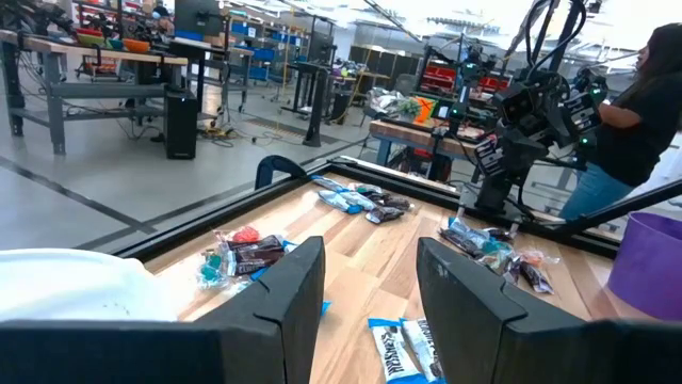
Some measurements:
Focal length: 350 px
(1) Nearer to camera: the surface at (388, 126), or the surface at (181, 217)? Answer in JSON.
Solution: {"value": "surface at (388, 126)"}
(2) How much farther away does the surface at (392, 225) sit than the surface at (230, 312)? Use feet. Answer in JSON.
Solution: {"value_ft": 1.8}
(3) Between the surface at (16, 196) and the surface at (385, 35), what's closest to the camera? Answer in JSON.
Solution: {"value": "surface at (16, 196)"}
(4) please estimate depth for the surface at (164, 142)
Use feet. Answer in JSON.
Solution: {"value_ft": 12.2}
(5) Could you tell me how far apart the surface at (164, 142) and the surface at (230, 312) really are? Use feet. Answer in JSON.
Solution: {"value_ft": 13.7}
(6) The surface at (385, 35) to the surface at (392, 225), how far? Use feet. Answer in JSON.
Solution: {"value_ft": 15.9}
